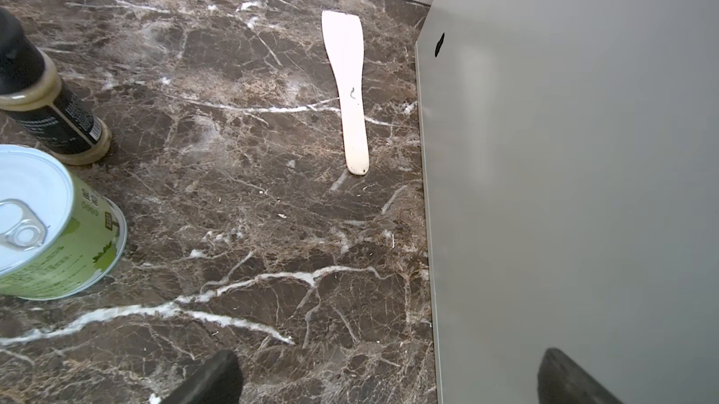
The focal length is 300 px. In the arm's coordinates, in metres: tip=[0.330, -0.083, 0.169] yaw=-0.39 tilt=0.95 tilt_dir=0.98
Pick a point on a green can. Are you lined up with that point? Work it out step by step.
Green can: at (44, 231)
Where the gripper would land if it went straight down: (327, 363)
Error right in the image ≈ -0.168 m
Error up in the image ≈ 0.063 m
Image right, in the arm's axes = (cos(yaw), sin(yaw)) = (cos(-0.39), sin(-0.39)) = (0.925, -0.380)
Image up, in the arm's axes = (-sin(yaw), cos(yaw)) = (0.380, 0.925)
Move = error right · image right + error up · image up = -0.168 · (0.925, -0.380) + 0.063 · (0.380, 0.925) = (-0.131, 0.122) m
Goal = tip + move = (0.330, -0.083) + (-0.131, 0.122) = (0.199, 0.039) m
Distance to move = √((-0.131)² + 0.122²) = 0.179 m
Lined up (within 0.02 m)? 0.179 ≥ 0.02, so no
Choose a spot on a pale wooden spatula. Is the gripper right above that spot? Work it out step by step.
Pale wooden spatula: at (342, 26)
Where the gripper would land if it went straight down: (327, 363)
Error right in the image ≈ -0.011 m (as if seen from straight overhead; perspective puts the point's pixel right of the landing spot)
Error up in the image ≈ 0.349 m
Image right, in the arm's axes = (cos(yaw), sin(yaw)) = (cos(-0.39), sin(-0.39)) = (0.925, -0.380)
Image up, in the arm's axes = (-sin(yaw), cos(yaw)) = (0.380, 0.925)
Move = error right · image right + error up · image up = -0.011 · (0.925, -0.380) + 0.349 · (0.380, 0.925) = (0.122, 0.327) m
Goal = tip + move = (0.330, -0.083) + (0.122, 0.327) = (0.452, 0.244) m
Distance to move = √(0.122² + 0.327²) = 0.349 m
Lined up (within 0.02 m)? 0.349 ≥ 0.02, so no
